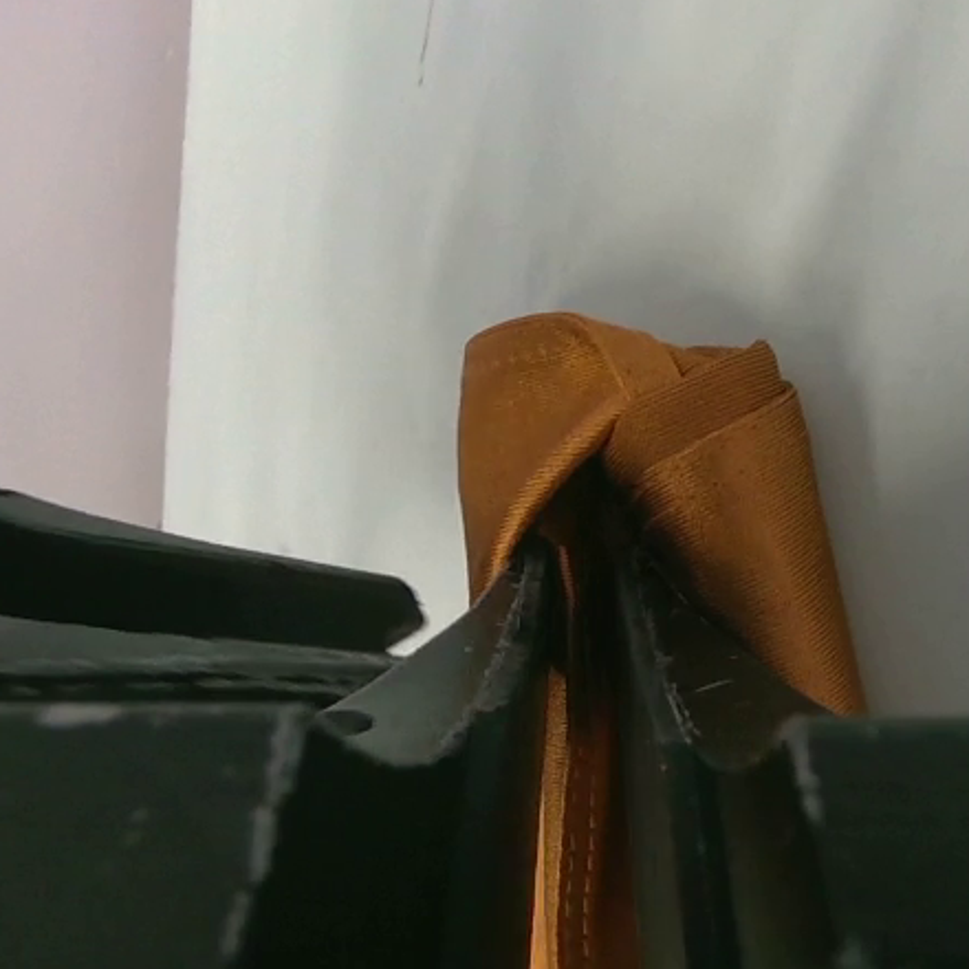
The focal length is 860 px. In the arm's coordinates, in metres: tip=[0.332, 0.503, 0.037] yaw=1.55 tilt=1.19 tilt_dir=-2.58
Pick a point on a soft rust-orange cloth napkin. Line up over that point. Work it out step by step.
Soft rust-orange cloth napkin: at (586, 415)
Where the gripper would land: (671, 538)
Offset right in the image ≈ 0.020 m (measured in the arm's xy plane; from this camera angle, the point appears left of the landing spot)
Offset up in the image ≈ 0.021 m
Image right, in the arm's axes = (cos(yaw), sin(yaw)) = (cos(1.55), sin(1.55)) = (0.021, 1.000)
Image up, in the arm's axes = (-sin(yaw), cos(yaw)) = (-1.000, 0.021)
Move = offset right × image right + offset up × image up = 0.020 × (0.021, 1.000) + 0.021 × (-1.000, 0.021) = (-0.021, 0.020) m
New position = tip + move = (0.332, 0.503) + (-0.021, 0.020) = (0.311, 0.523) m
Length of the move = √((-0.021)² + 0.020²) = 0.029 m
Lined up before the move (within 0.02 m)? 0.029 ≥ 0.02, so no
